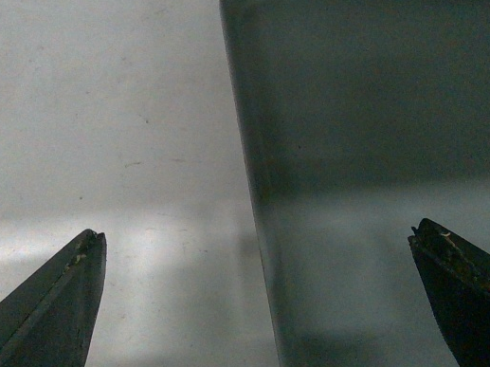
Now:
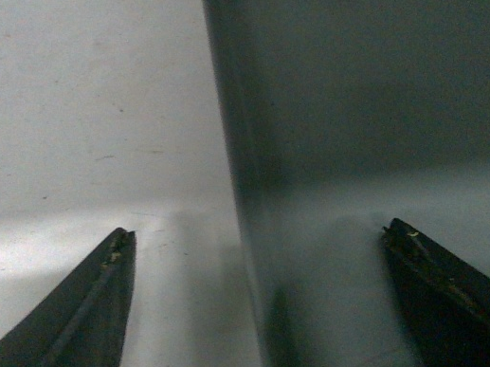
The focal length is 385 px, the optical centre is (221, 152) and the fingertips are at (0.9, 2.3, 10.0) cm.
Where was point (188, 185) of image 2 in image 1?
[211, 192]
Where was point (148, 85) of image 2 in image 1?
[172, 99]
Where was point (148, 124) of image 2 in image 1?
[172, 135]
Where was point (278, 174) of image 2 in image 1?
[289, 178]
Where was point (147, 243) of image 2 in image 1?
[170, 241]
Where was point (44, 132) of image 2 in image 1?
[76, 138]
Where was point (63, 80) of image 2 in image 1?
[93, 90]
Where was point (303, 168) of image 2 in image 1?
[313, 173]
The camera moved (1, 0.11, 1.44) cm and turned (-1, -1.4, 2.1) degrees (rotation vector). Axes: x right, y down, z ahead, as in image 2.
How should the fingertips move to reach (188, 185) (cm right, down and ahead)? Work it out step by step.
Match in image 1: (211, 192)
Lens distortion: small
Without the rotation = (211, 192) rotated by (1, 1.4, -2.1) degrees = (222, 185)
Shift in x = 222 − 188 = 34 px
Pixels from centre = 222 − 221 = 1 px
Depth = (focal length × move right − pixels from centre × move ahead) / shift = (385 × 1 − 1 × 1.44) / 34 = (385 − 1.44) / 34 = 383.56 / 34 = 11.3 cm
Right of the camera = (x − centre x) × depth / focal length = (188 − 221) × 11.3 / 385 = -1.0 cm
Down from the camera = (y − centre y) × depth / focal length = (185 − 152) × 11.3 / 385 = 1.0 cm
Offset = (right, down, depth) − fingertips = (-1.0, 1.0, 11.3) − (0.9, 2.3, 10.0) = (-1.9, -1.3, 1.3) cm
Between the fingers? no
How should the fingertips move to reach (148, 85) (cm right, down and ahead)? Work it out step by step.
Match in image 1: (172, 99)
Lens distortion: small
Without the rotation = (172, 99) rotated by (1, 1.4, -2.1) degrees = (179, 94)
Shift in x = 179 − 148 = 31 px
Pixels from centre = 179 − 221 = -42 px
Depth = (focal length × move right − pixels from centre × move ahead) / shift = (385 × 1 − (-42) × 1.44) / 31 = (385 − (-60.48)) / 31 = 445.48 / 31 = 14.4 cm
Right of the camera = (x − centre x) × depth / focal length = (148 − 221) × 14.4 / 385 = -2.7 cm
Down from the camera = (y − centre y) × depth / focal length = (85 − 152) × 14.4 / 385 = -2.5 cm
Offset = (right, down, depth) − fingertips = (-2.7, -2.5, 14.4) − (0.9, 2.3, 10.0) = (-3.6, -4.8, 4.4) cm
Between the fingers? no
